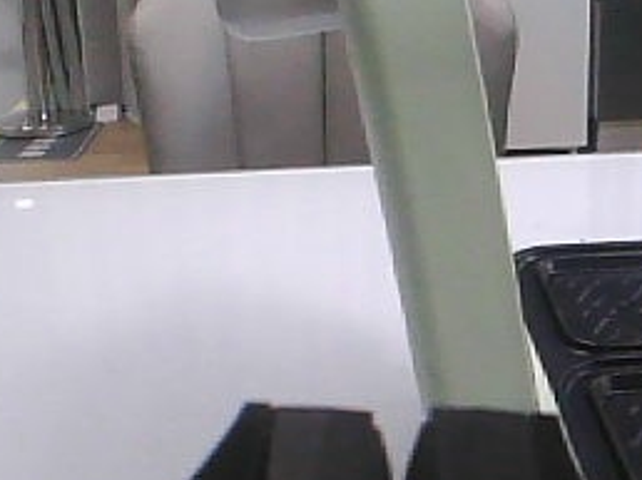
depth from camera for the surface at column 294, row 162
As far as I can tell, the surface at column 294, row 162 is 1685 mm from the camera.

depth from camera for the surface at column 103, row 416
As far as I can tell, the surface at column 103, row 416 is 581 mm from the camera.

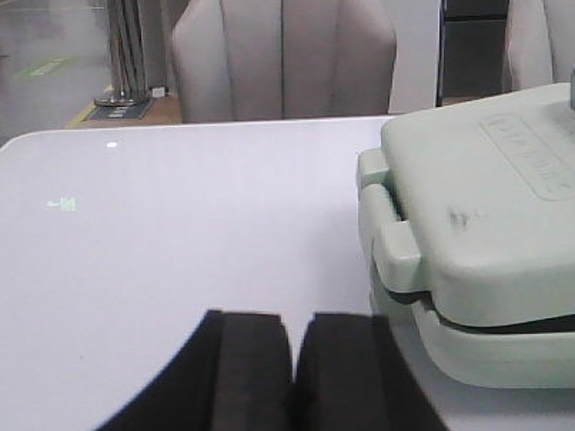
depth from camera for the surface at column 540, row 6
As far as I can tell, the surface at column 540, row 6 is 1313 mm from the camera.

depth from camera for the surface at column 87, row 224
As far as I can tell, the surface at column 87, row 224 is 650 mm from the camera.

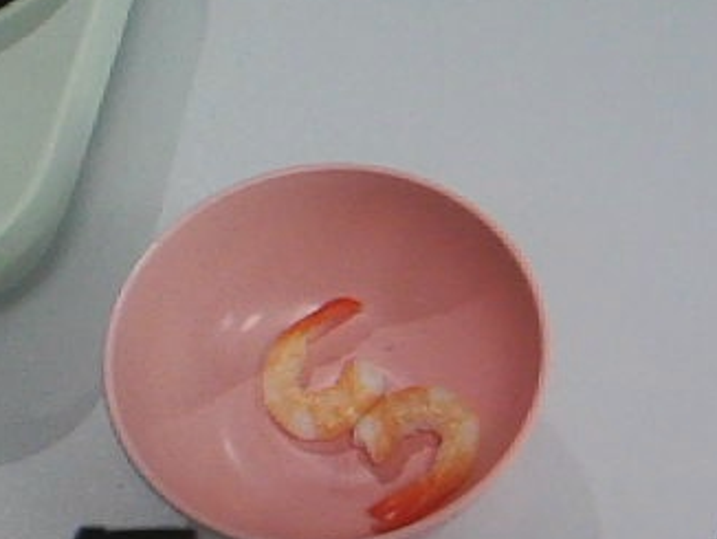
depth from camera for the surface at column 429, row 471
As far as I can tell, the surface at column 429, row 471 is 354 mm from the camera.

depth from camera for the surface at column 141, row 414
As far as I can tell, the surface at column 141, row 414 is 335 mm from the camera.

